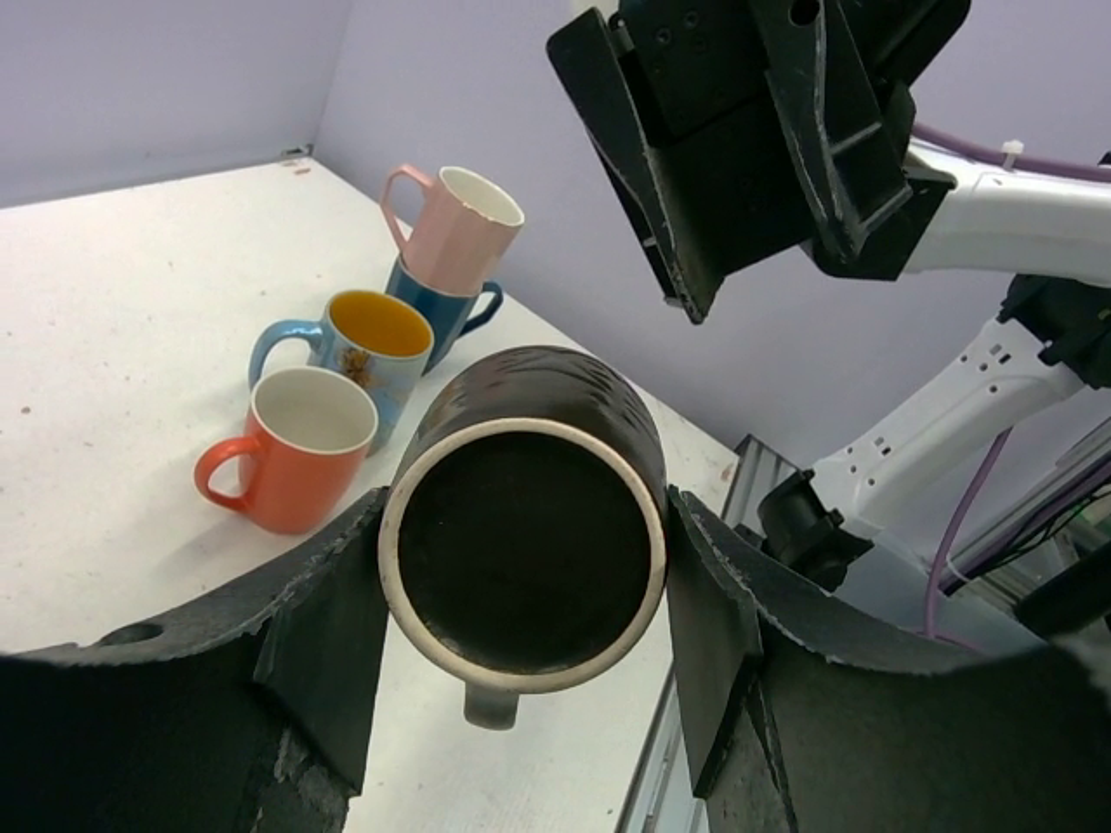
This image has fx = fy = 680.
Would a gripper moving from the dark embossed cup @ (523, 559) to the orange cup @ (309, 426) need to go leftward in the frame?
(A) no (B) yes
Answer: (B) yes
With y measured upward from the image's bottom edge, is the y of the orange cup @ (309, 426) greater than the y of the dark embossed cup @ (523, 559)?
(A) yes (B) no
Answer: (A) yes
Sweeping upward from the bottom border of the picture, would the dark embossed cup @ (523, 559) be reached before the pink cup @ (469, 224)?
(A) no (B) yes
Answer: (B) yes
Would the dark embossed cup @ (523, 559) need a longer hook than the pink cup @ (469, 224) to pull it in to the camera?
(A) no (B) yes
Answer: (A) no
Putting the orange cup @ (309, 426) and the dark embossed cup @ (523, 559) in a lunchbox without changing their sideways order in the image, on which side does the dark embossed cup @ (523, 559) end up: left or right?
(A) right (B) left
Answer: (A) right
To centre the light blue cup @ (375, 320) in the frame, would a right or left pan of the camera help?
(A) left (B) right
Answer: (A) left
